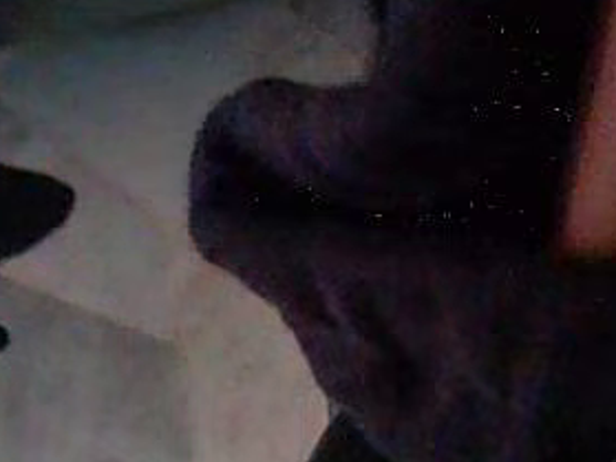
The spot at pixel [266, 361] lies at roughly 72 cm from the camera.
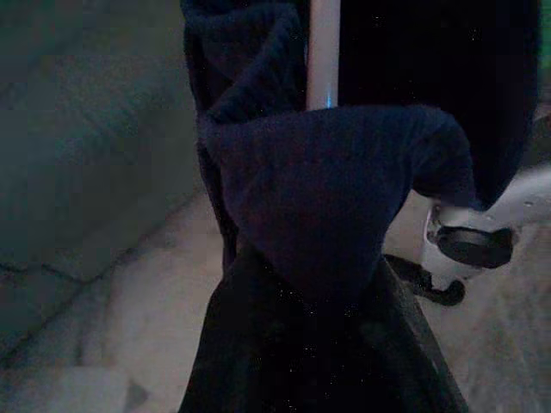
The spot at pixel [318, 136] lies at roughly 5 cm from the camera.
